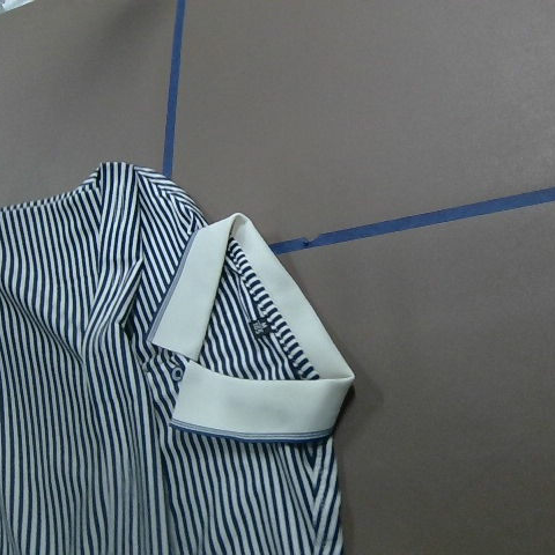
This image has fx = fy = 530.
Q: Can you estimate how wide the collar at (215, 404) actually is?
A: 11.0 centimeters
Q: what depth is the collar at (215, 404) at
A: 36.8 centimeters
